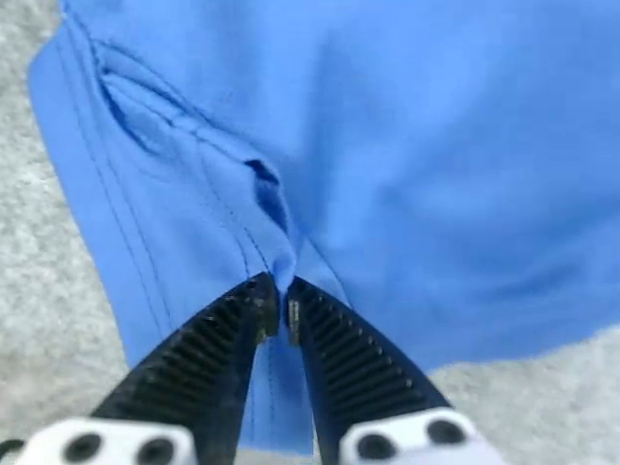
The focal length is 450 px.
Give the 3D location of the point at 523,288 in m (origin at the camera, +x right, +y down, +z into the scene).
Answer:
(0.069, 0.018, 0.146)

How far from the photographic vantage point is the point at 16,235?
14.0cm

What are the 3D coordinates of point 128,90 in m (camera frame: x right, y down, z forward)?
(-0.047, -0.037, 0.117)

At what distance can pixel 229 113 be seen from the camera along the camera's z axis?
12.3cm

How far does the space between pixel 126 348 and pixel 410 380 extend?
106mm

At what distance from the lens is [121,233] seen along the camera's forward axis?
0.14 metres

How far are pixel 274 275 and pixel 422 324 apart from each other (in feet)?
0.18

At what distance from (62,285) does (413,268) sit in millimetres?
115

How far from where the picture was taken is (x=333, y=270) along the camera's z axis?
0.14m

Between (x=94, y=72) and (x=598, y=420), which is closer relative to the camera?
(x=94, y=72)

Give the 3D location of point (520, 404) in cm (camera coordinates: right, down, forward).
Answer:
(8.4, 6.9, 18.1)

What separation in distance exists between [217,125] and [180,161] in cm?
1.4

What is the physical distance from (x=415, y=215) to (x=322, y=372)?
0.202 ft

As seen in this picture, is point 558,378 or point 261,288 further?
point 558,378

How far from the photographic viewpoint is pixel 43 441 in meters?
0.07

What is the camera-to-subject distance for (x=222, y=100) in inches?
4.77

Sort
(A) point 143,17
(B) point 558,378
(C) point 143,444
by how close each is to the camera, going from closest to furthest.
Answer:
(C) point 143,444, (A) point 143,17, (B) point 558,378

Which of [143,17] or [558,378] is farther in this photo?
[558,378]

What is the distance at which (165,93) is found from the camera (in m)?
0.12

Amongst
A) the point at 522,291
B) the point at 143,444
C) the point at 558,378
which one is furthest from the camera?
the point at 558,378

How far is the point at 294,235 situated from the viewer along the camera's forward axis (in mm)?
138

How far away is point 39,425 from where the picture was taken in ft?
0.58

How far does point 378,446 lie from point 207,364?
0.129ft
